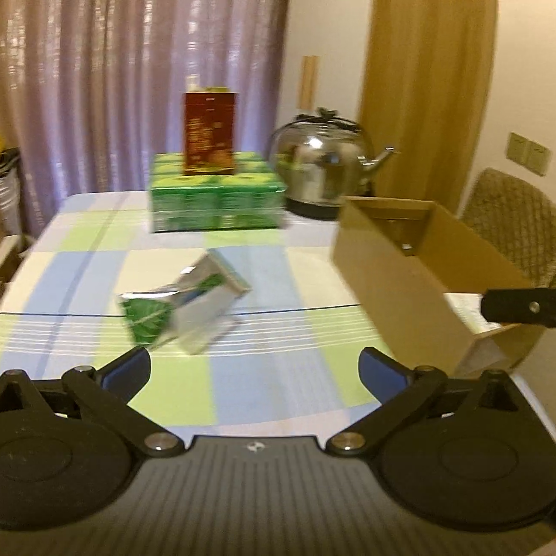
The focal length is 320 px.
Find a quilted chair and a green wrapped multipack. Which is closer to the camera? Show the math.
Quilted chair: pixel (518, 231), depth ≈ 68.3 cm
Green wrapped multipack: pixel (217, 199), depth ≈ 58.8 cm
Compare the depths: 58.8 < 68.3
Answer: green wrapped multipack
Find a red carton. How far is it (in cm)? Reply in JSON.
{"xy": [210, 133], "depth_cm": 56.3}
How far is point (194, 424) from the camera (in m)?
0.300
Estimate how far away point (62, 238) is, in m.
0.559
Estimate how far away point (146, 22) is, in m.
1.062
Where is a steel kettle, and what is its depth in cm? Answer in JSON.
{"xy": [323, 165], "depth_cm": 67.0}
